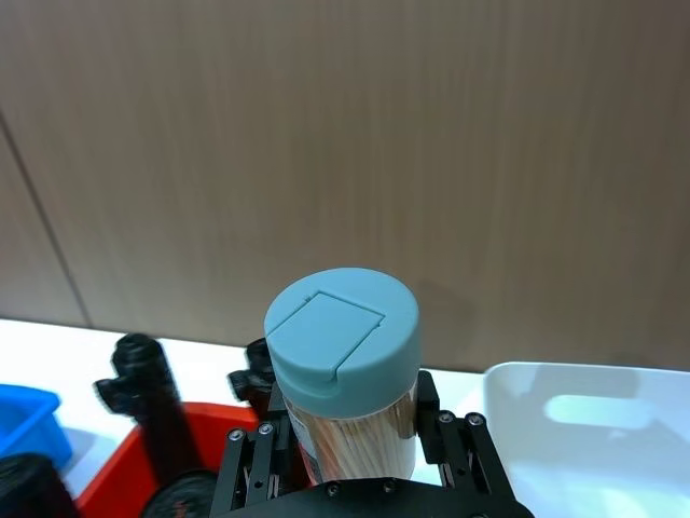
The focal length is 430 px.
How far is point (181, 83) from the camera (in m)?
0.42
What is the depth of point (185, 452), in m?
0.35
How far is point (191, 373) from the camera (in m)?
0.54
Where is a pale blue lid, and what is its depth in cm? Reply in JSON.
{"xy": [341, 328], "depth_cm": 11.9}
